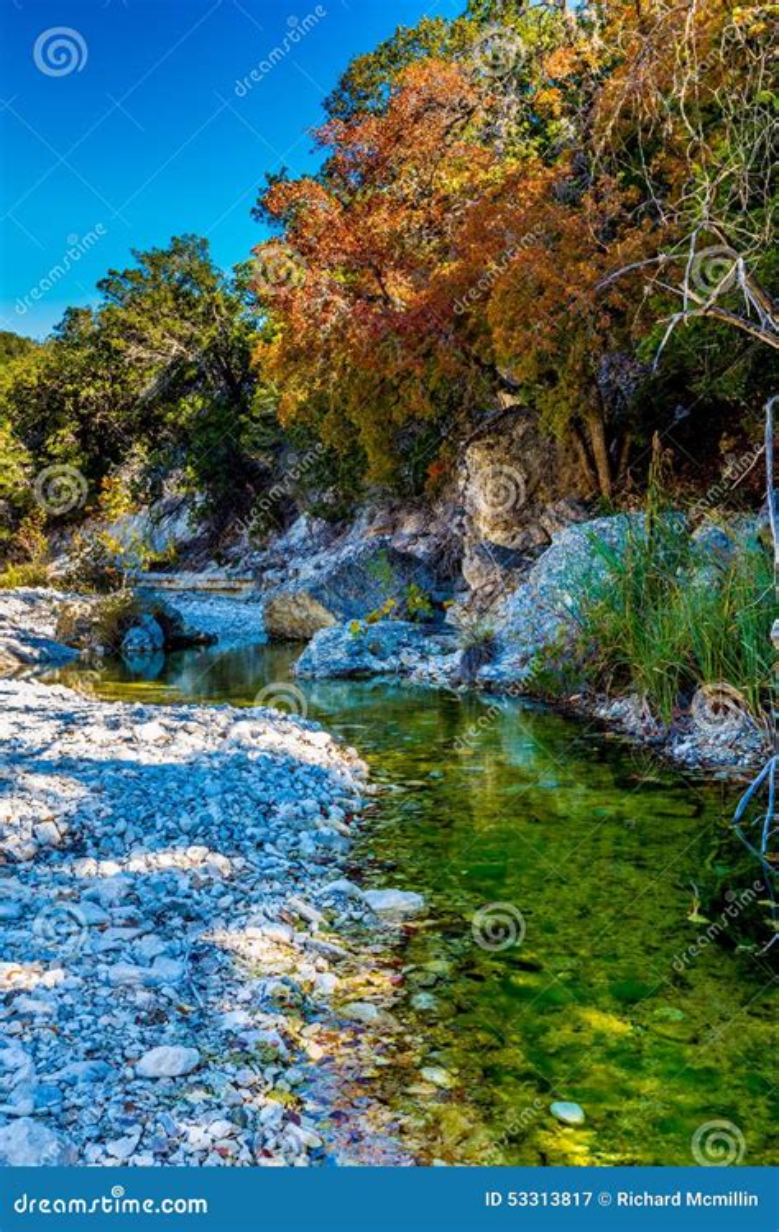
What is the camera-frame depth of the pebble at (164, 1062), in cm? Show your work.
Edge pixels: (138, 1062), (200, 1062)
Physical size across the view ≈ 19.0 cm
Size in pixels = 200 − 138 = 62 px
Focal length ≈ 900 px
Depth = focal length × physical size ÷ size in pixels = 900 × 19.0 ÷ 62 = 275.8 cm
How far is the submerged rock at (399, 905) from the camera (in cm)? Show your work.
Edge pixels: (365, 902), (425, 902)
Physical size across the view ≈ 28.4 cm
Size in pixels = 425 − 365 = 60 px
Depth = focal length × physical size ÷ size in pixels = 900 × 28.4 ÷ 60 = 426.0 cm
